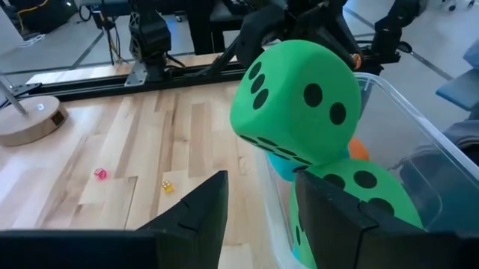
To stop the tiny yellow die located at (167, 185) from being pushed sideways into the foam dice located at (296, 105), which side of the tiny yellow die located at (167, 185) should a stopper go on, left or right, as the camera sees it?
right
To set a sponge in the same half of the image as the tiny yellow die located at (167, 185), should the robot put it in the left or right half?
left
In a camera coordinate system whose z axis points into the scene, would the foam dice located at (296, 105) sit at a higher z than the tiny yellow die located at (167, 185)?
no
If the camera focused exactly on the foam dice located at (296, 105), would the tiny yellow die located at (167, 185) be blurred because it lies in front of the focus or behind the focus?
behind the focus
